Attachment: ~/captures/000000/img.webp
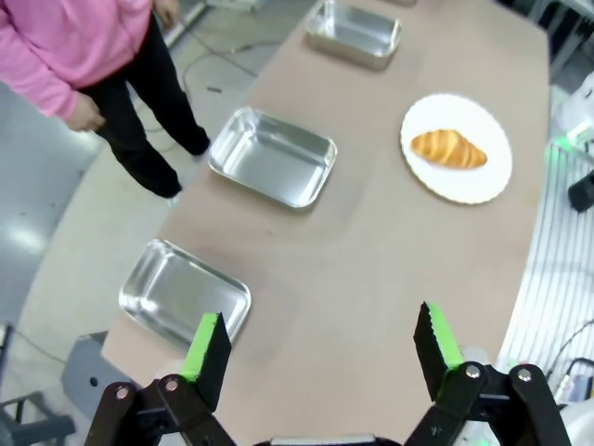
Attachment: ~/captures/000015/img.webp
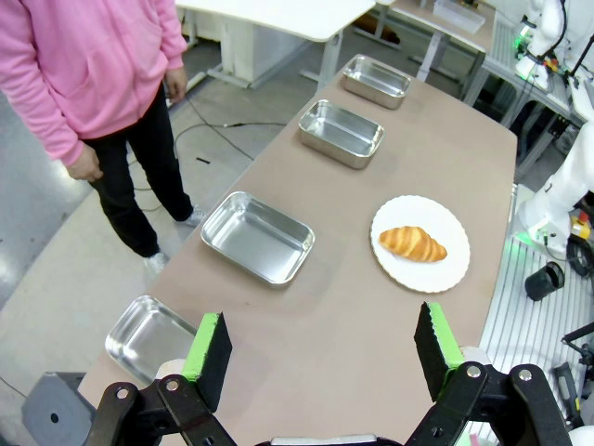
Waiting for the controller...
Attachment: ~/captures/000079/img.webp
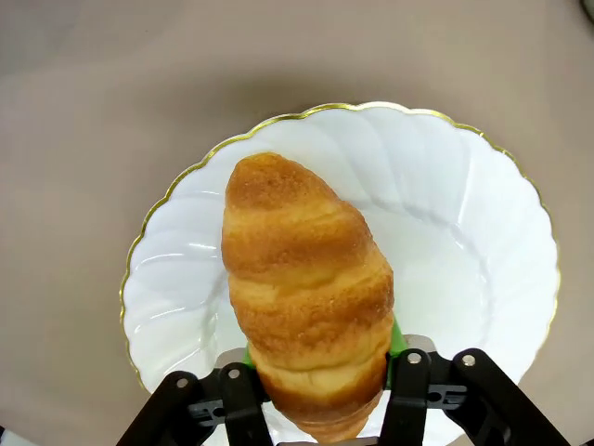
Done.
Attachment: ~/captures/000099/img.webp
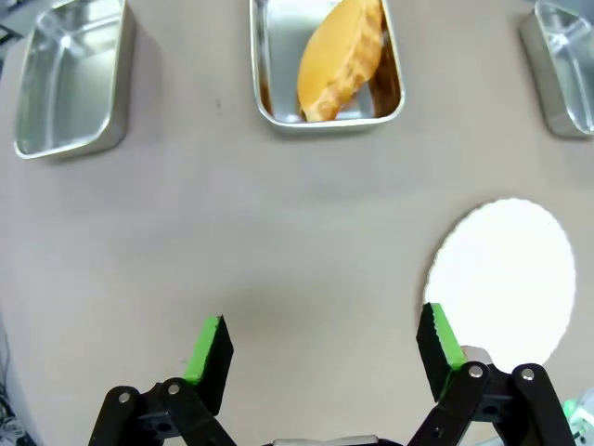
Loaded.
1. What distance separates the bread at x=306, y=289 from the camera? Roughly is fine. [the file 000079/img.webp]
roughly 97 millimeters
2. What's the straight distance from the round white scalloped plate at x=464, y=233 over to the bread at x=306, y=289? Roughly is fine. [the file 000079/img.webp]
roughly 77 millimeters
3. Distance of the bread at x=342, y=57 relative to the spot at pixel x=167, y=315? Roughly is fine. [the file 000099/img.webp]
roughly 287 millimeters
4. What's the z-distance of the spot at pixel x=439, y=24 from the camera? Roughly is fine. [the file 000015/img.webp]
roughly 1386 millimeters
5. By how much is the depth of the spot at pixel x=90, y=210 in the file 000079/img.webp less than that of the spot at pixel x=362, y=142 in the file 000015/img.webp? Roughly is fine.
664 millimeters
